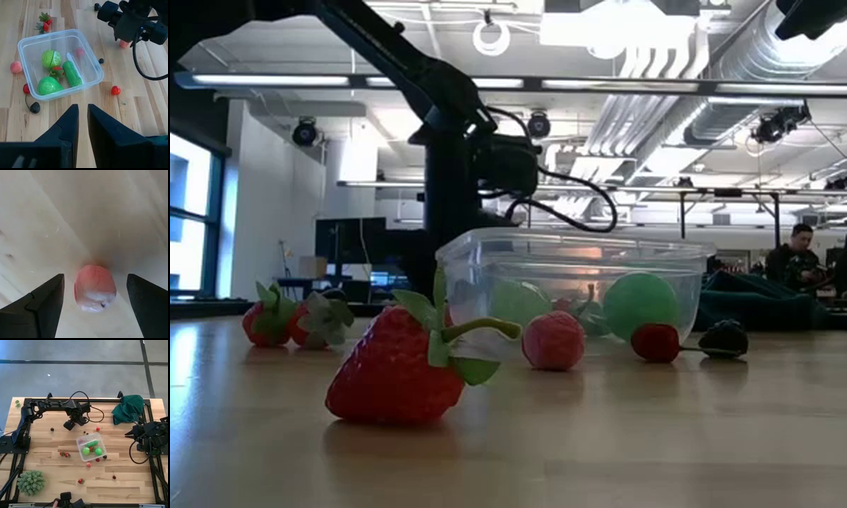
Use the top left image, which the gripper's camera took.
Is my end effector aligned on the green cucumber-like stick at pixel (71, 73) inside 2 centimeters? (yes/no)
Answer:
no
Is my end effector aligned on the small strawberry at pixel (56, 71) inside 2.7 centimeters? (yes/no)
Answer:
no
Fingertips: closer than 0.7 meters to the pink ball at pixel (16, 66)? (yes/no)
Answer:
yes
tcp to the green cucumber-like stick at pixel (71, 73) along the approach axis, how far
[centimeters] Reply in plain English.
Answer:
In the pointing direction, the distance still to close between the jaws and the green cucumber-like stick at pixel (71, 73) is 27.5 centimeters.
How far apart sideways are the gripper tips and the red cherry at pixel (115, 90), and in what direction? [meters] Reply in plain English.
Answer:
Compared with the fingertips, the red cherry at pixel (115, 90) sits off to the side by 0.110 meters right.
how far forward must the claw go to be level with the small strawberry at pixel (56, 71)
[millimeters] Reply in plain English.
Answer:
Along where the gripper points, the separation between its tips and the small strawberry at pixel (56, 71) is 284 millimeters.
